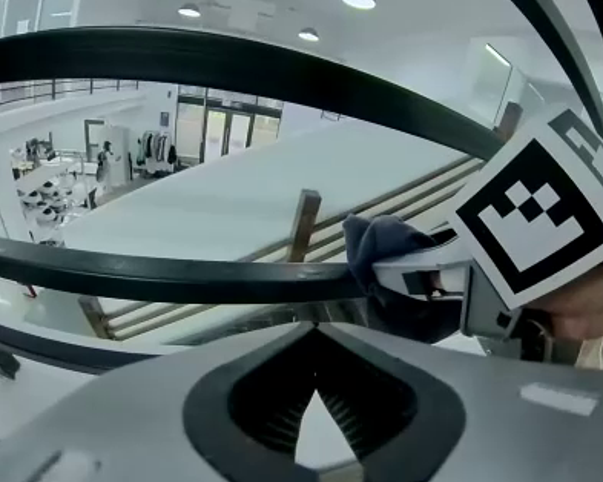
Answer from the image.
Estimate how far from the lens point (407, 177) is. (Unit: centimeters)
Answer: 190.0
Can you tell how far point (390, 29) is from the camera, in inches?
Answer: 124.8
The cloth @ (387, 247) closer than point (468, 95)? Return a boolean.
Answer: true
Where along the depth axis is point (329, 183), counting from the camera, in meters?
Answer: 1.789
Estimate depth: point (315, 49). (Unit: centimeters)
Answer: 553.8
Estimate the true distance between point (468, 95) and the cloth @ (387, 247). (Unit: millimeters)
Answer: 3837
